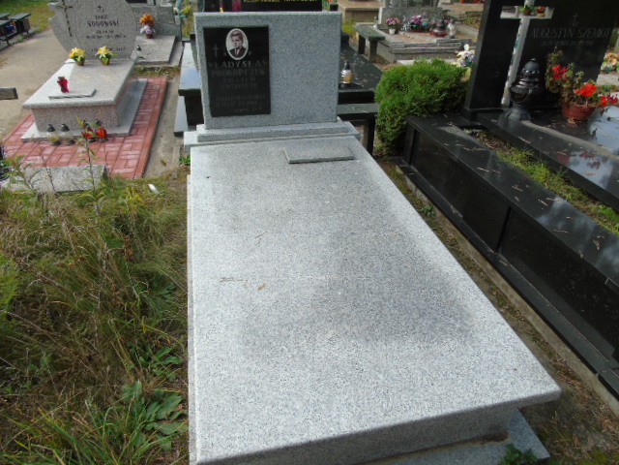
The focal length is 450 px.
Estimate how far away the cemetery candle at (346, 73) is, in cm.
495.8
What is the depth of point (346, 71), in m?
4.903
